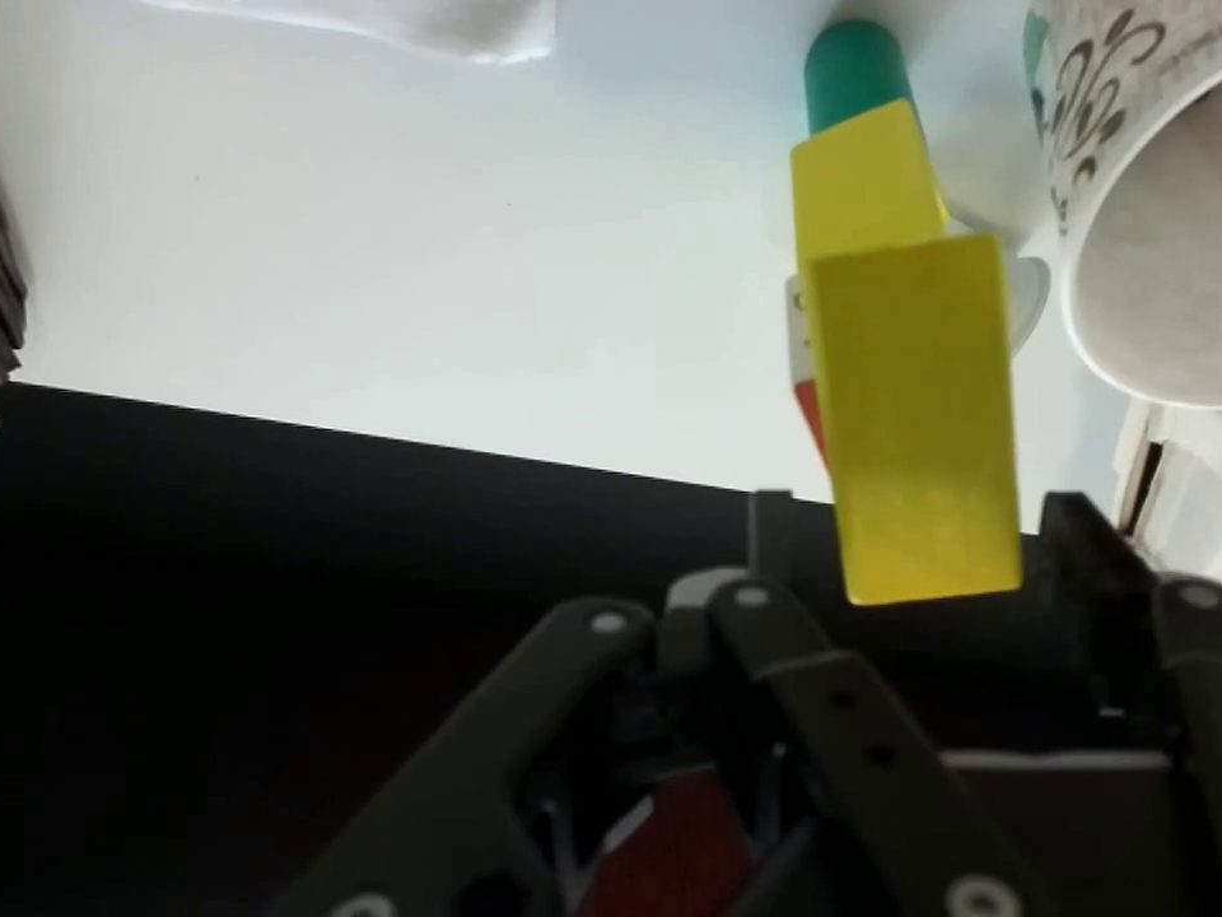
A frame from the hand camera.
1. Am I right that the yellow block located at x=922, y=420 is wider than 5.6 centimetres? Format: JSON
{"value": false}
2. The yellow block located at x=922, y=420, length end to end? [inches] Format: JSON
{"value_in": 2}
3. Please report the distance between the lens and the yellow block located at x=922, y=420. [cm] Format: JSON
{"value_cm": 14}
